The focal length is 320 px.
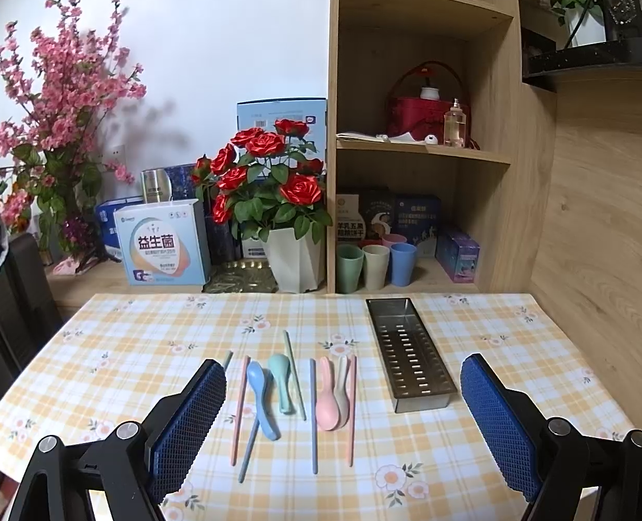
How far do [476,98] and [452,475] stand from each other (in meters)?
0.903

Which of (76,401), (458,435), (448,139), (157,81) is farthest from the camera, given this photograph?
(157,81)

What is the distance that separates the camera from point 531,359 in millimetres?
501

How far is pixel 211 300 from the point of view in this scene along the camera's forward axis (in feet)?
2.419

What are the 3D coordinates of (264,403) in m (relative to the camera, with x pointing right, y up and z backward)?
(-0.087, -0.214, -0.445)

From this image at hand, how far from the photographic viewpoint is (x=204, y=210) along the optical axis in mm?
876

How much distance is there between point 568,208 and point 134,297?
1097 millimetres

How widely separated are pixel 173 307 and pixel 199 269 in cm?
17.0

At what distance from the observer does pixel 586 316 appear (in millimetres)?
497

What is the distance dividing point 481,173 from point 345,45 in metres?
0.554

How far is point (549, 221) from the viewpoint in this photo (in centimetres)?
64.3

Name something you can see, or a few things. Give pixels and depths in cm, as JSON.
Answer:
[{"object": "boxed product", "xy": [164, 246], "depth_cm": 82.5}, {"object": "table", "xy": [491, 329], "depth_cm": 60.4}, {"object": "stainless steel tray", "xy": [411, 355], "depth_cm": 51.7}, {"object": "beige spoon", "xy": [341, 392], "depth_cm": 46.4}, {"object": "teal spoon", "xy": [281, 381], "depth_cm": 47.9}, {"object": "wooden shelf", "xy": [424, 150], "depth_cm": 62.2}]

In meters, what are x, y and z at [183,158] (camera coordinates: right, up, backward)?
(-0.482, 0.360, -1.014)

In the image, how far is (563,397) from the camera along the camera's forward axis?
396mm

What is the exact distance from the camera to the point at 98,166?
3.168ft

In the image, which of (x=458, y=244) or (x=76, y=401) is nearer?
(x=76, y=401)

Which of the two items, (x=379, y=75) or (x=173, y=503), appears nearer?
(x=173, y=503)

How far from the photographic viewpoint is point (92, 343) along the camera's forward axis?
0.555m
